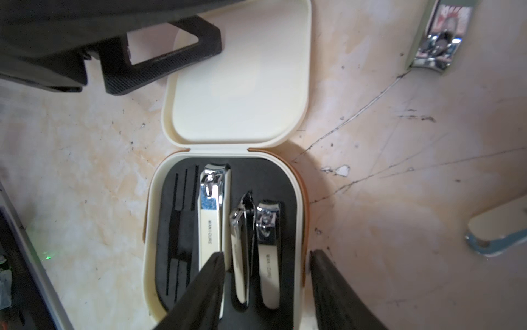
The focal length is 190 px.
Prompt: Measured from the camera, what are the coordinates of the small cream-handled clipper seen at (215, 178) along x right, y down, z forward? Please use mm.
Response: -28, 8, 108

